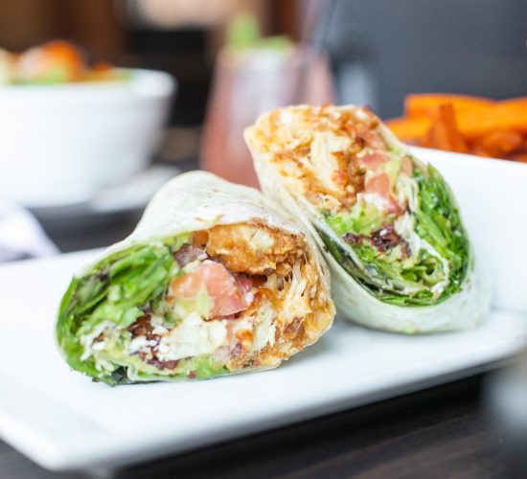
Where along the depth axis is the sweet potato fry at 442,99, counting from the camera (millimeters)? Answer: The camera is 514 millimeters from the sweet potato fry at 442,99.
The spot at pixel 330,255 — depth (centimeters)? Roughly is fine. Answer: The depth is 42 centimeters.
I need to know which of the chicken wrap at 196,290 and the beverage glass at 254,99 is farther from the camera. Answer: I'd go with the beverage glass.
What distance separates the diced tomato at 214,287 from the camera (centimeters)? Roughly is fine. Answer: 39 centimeters, roughly.
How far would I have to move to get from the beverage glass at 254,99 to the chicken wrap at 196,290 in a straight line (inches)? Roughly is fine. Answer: Around 13 inches.
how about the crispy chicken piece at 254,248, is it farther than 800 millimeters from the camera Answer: No.
